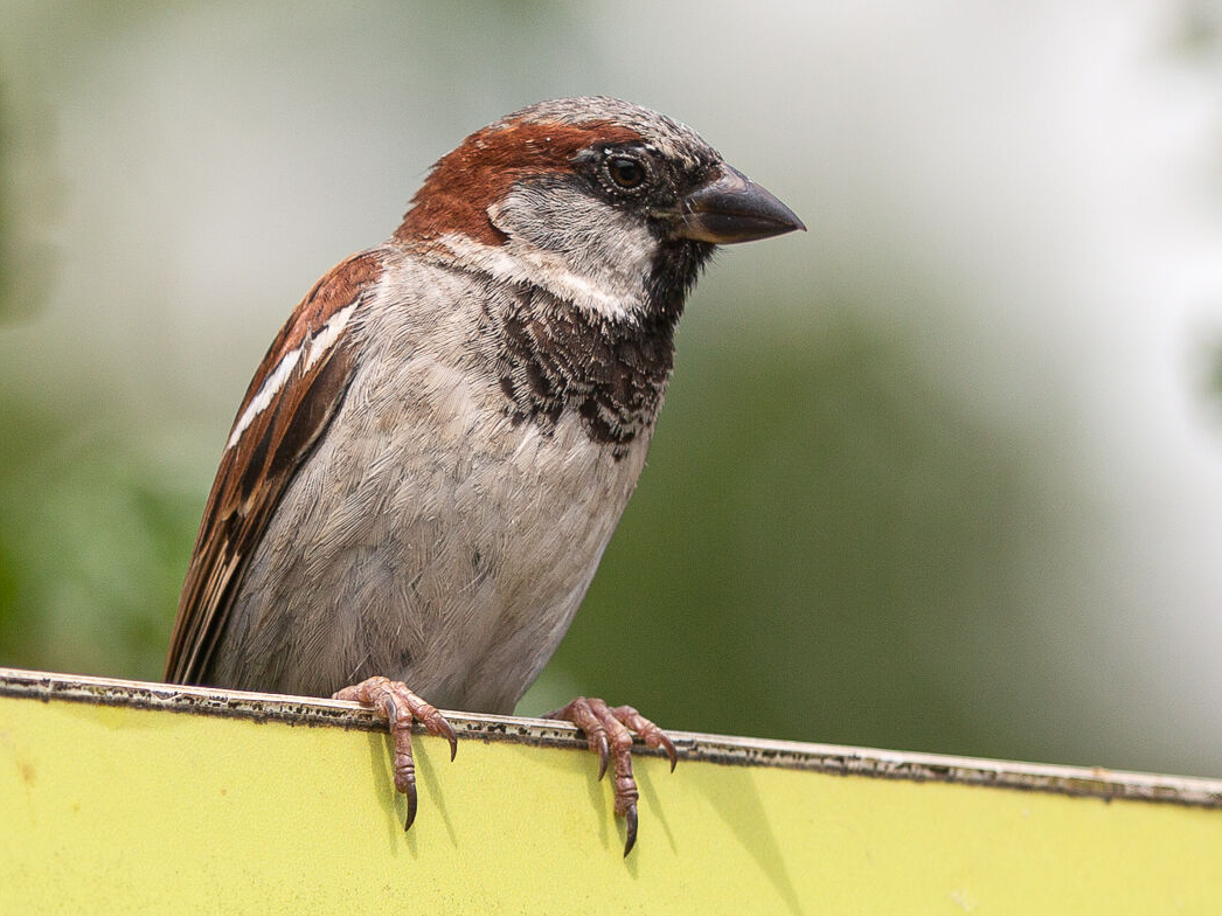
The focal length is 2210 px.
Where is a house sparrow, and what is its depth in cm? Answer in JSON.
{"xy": [462, 428], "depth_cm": 24.2}
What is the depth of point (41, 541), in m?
0.232
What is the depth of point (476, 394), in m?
0.244
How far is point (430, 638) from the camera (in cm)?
24.7
